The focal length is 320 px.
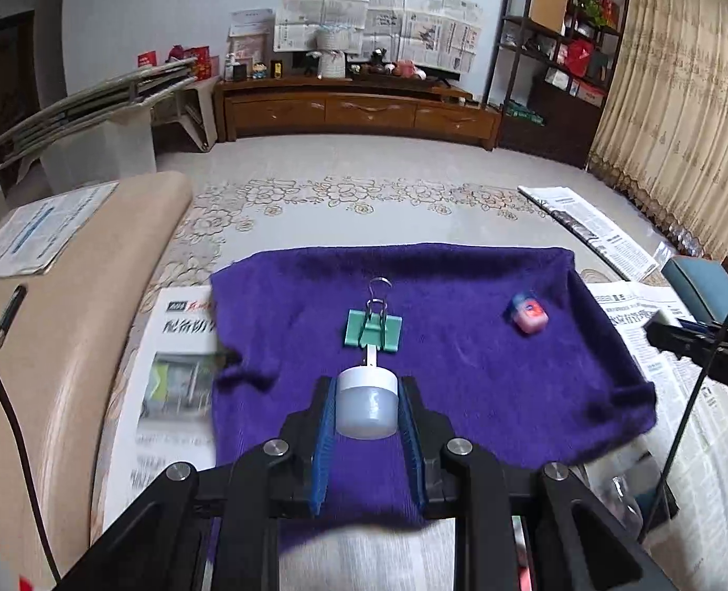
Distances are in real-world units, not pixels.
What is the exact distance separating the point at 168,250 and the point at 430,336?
0.300 metres

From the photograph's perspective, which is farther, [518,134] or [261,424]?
[518,134]

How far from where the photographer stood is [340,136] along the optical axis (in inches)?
71.76

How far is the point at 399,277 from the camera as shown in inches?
11.75

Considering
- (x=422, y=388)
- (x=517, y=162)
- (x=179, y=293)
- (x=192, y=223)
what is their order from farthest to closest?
(x=517, y=162) → (x=192, y=223) → (x=179, y=293) → (x=422, y=388)

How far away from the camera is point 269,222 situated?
370mm

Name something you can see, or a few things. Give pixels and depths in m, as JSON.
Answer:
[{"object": "small USB lamp", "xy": [367, 402], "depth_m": 0.108}, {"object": "purple towel", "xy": [475, 386], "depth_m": 0.229}, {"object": "green clip", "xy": [373, 330], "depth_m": 0.244}]

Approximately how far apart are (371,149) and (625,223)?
1.744m

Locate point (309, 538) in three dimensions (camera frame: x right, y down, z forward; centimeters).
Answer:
(-3.2, 14.1, 14.7)

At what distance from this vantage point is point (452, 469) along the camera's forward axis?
0.067 metres

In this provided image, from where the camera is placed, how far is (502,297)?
30.3 centimetres

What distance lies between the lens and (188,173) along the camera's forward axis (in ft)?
4.617

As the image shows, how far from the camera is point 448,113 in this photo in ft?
5.853

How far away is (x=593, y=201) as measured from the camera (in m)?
1.710

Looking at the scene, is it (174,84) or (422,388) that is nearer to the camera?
(422,388)

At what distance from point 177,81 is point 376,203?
1.332 m

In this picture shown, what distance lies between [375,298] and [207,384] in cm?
15.8

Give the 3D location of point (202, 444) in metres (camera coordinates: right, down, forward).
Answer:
(-0.109, 0.100, 0.182)
